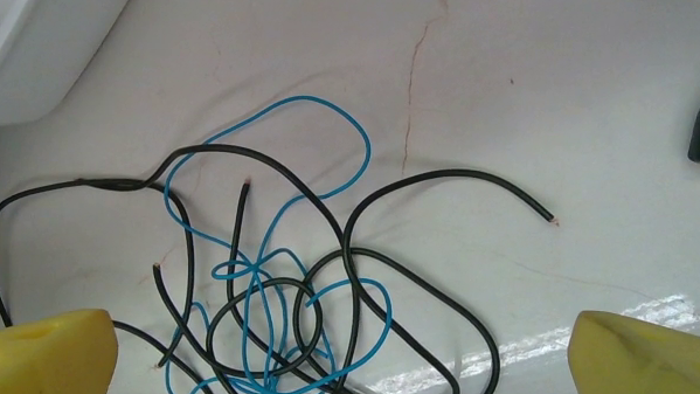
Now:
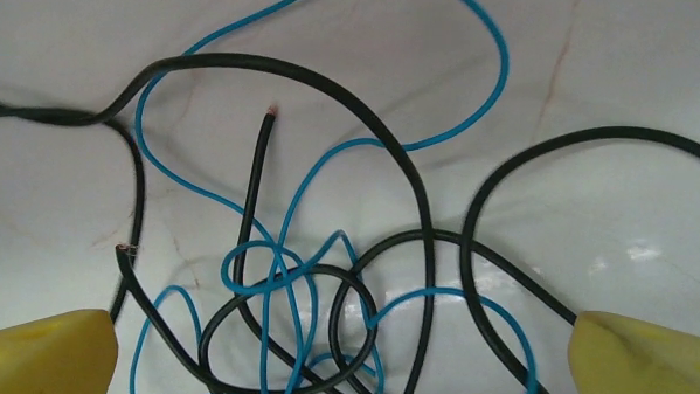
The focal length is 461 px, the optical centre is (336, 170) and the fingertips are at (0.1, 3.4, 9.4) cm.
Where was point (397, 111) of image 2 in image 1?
[319, 177]
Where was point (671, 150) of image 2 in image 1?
[481, 181]
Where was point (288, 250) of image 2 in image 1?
[262, 270]
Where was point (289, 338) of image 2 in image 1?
[265, 333]
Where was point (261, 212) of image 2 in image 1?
[245, 247]
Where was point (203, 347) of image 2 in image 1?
[209, 338]
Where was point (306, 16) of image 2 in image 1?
[262, 125]
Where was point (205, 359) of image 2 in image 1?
[210, 347]
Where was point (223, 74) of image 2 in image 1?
[217, 158]
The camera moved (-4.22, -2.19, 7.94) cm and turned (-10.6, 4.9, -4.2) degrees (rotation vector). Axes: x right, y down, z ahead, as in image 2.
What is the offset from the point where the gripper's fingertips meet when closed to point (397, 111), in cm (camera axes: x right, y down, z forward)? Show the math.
Same point in image 1: (319, 177)
Lens distortion: small
Corrected for the turn = (319, 177) rotated by (10.6, -4.9, 4.2) degrees = (281, 88)
Shift in x = 281 − 397 = -116 px
Pixels from centre = 281 − 336 = -55 px
Depth = (focal length × move right − pixels from centre × move ahead) ÷ shift = (461 × (-4.22) − (-55) × 7.94) ÷ (-116) = (-1945.42 − (-436.7)) ÷ (-116) = -1508.72 ÷ (-116) = 13.0 cm
Right of the camera = (x − centre x) × depth ÷ focal length = (397 − 336) × 13.0 ÷ 461 = 1.7 cm
Down from the camera = (y − centre y) × depth ÷ focal length = (111 − 170) × 13.0 ÷ 461 = -1.7 cm
Offset = (right, down, depth) − fingertips = (1.7, -1.7, 13.0) − (0.1, 3.4, 9.4) = (1.6, -5.1, 3.6) cm
Would the fingertips close on that exact spot? no
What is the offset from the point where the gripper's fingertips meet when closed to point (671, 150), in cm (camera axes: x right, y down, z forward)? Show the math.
Same point in image 1: (481, 181)
Lens distortion: small
Corrected for the turn = (481, 181) rotated by (10.6, -4.9, 4.2) degrees = (442, 105)
Shift in x = 442 − 671 = -229 px
Pixels from centre = 442 − 336 = 106 px
Depth = (focal length × move right − pixels from centre × move ahead) ÷ shift = (461 × (-4.22) − 106 × 7.94) ÷ (-229) = (-1945.42 − 841.64) ÷ (-229) = -2787.06 ÷ (-229) = 12.2 cm
Right of the camera ≈ 9.0 cm
Down from the camera ≈ -0.6 cm
Offset = (right, down, depth) − fingertips = (9.0, -0.6, 12.2) − (0.1, 3.4, 9.4) = (8.9, -4.0, 2.8) cm
Would the fingertips close on that exact spot? no
